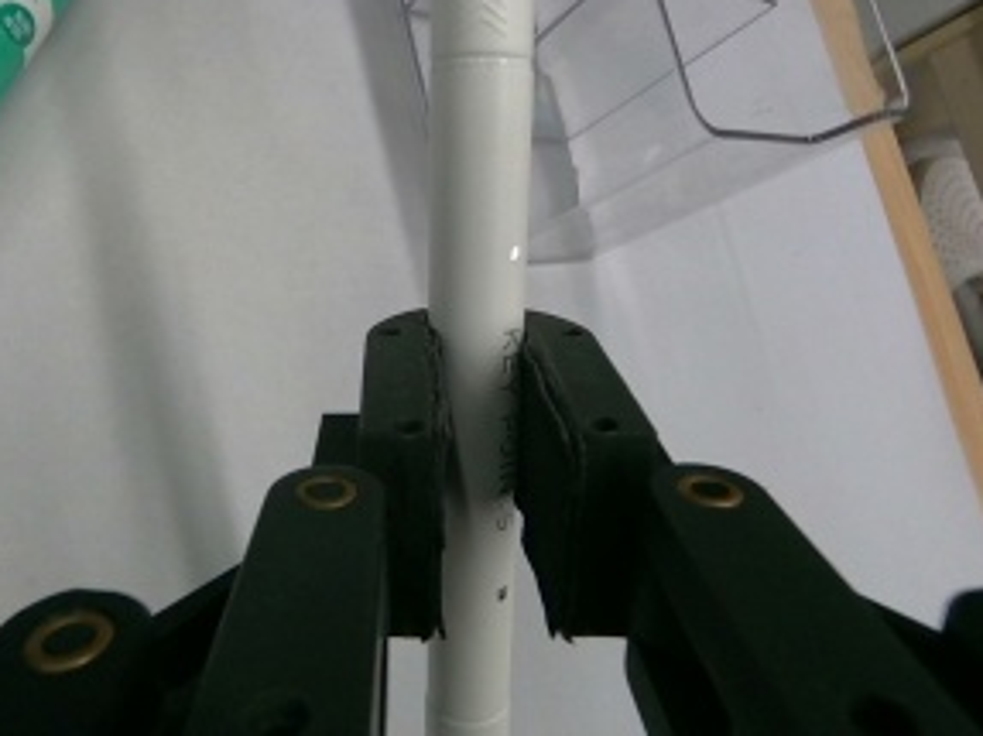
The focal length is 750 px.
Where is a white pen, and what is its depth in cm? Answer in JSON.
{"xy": [474, 172], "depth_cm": 8.7}
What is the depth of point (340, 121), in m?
0.211
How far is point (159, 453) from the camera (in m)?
0.163
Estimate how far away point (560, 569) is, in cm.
7.7
